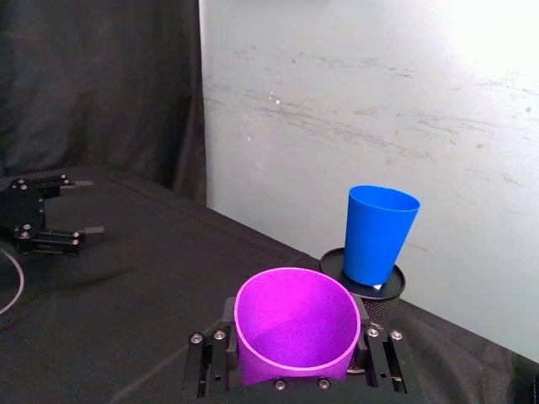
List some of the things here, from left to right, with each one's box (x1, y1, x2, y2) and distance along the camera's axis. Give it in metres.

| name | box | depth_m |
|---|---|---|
| black mesh pen holder | [319, 248, 405, 333] | 0.296 |
| blue cup | [344, 185, 420, 286] | 0.276 |

